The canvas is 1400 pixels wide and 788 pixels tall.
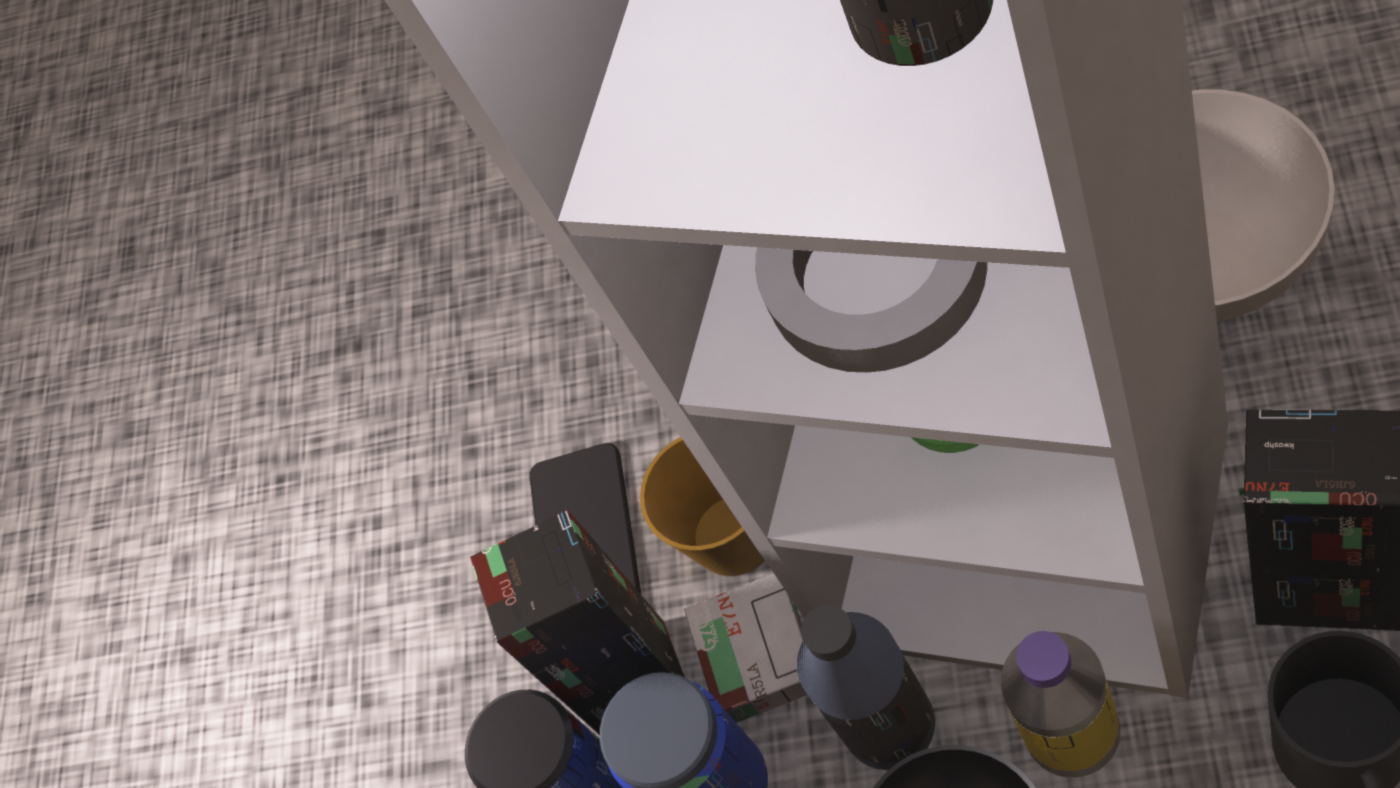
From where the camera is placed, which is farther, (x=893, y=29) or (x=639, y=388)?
(x=639, y=388)

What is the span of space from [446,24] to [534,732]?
23.19 inches

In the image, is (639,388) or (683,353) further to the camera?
(639,388)

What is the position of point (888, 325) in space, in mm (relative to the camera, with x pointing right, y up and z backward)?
(93, 34, -908)

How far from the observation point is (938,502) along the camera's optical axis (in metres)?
1.077

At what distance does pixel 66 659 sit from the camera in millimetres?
1439

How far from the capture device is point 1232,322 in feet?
4.208

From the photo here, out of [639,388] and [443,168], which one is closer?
[639,388]

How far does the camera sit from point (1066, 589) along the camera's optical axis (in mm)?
1216

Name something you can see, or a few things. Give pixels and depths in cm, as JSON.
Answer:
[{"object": "box", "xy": [749, 647], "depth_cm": 124.6}]

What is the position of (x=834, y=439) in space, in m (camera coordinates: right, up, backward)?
(0.081, -0.027, -1.117)

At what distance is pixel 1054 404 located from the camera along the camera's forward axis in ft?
2.917

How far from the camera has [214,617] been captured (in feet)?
4.648

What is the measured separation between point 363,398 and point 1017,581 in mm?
550

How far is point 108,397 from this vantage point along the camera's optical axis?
1551 mm

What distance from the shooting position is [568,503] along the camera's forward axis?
136.2cm

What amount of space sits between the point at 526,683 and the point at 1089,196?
731mm

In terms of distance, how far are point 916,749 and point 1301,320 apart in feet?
1.305
